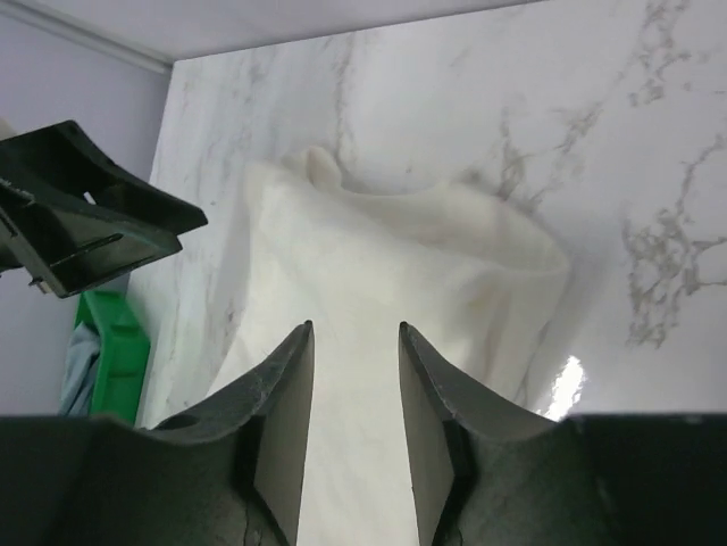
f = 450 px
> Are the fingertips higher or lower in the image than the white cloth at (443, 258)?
lower
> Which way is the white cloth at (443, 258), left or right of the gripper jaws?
right
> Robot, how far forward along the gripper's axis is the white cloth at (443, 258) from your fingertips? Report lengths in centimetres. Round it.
6 cm
